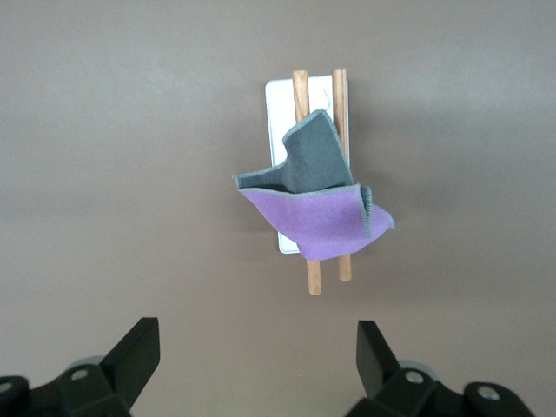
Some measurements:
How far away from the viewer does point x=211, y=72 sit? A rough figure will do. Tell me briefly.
Approximately 43 cm.
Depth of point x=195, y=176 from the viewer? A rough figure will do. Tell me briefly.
Roughly 47 cm.
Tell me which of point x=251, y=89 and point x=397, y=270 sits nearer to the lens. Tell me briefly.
Point x=251, y=89.
